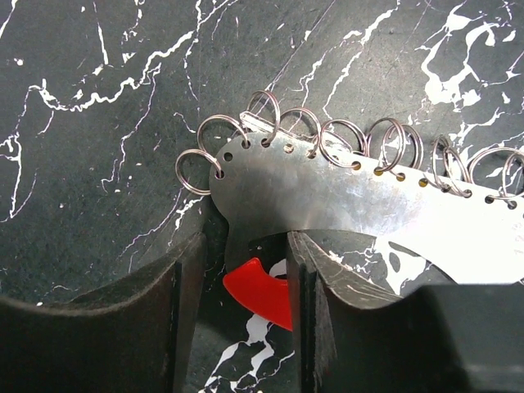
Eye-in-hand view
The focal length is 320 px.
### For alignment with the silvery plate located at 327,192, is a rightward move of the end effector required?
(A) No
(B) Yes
(B) Yes

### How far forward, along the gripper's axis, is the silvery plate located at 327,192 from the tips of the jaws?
1.4 cm

